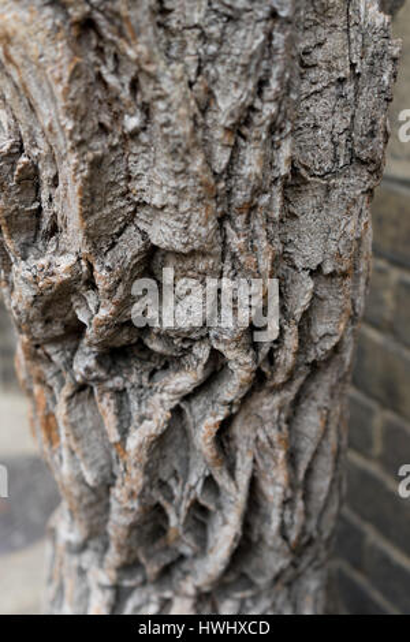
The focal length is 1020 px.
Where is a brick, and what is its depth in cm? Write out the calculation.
Location: (380, 295)
Edges: (379, 327), (383, 261)
Apparent span = √((383 - 379)² + (327 - 261)²) = 66 px
True span ≈ 6.8 cm
Distance = focal length × true span / apparent span = 1020 × 6.8 / 66 = 105.1 cm
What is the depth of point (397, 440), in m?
1.07
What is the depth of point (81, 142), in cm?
61.4
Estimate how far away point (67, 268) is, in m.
0.66
